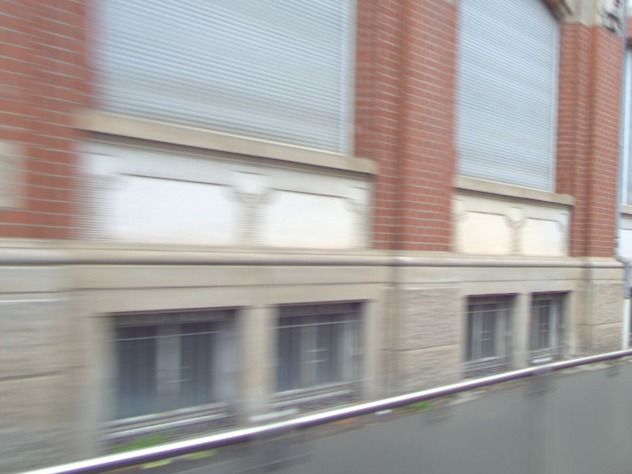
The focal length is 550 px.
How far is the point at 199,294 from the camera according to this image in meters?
4.08

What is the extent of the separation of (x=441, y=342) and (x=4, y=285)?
3.78 meters

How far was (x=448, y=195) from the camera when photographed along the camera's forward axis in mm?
5671

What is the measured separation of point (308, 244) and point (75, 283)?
1974mm

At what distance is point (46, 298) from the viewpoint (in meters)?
3.32

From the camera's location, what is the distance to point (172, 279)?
3.94 metres

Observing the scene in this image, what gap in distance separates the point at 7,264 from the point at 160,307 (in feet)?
3.24

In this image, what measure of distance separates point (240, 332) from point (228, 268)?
1.78 feet

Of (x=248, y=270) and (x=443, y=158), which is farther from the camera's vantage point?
(x=443, y=158)

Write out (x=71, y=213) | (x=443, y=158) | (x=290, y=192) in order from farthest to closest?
1. (x=443, y=158)
2. (x=290, y=192)
3. (x=71, y=213)

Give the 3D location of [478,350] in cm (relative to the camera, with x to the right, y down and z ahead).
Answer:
(195, 130, 640)

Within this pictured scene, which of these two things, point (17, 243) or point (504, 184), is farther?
point (504, 184)

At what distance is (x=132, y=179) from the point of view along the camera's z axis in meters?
3.99

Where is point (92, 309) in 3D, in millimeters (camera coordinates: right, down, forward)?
(-1434, 453, 3648)

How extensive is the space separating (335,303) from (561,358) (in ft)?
13.1

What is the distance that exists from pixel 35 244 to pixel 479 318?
188 inches

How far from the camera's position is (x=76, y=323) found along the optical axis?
3521 millimetres

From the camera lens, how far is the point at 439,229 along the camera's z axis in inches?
220

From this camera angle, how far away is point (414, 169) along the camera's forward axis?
539 centimetres

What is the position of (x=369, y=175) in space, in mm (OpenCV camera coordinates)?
(518, -555, 5252)

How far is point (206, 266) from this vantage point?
411 cm

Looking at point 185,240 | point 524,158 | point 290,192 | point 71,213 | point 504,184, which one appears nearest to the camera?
point 71,213

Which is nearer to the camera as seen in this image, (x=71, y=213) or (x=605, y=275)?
(x=71, y=213)
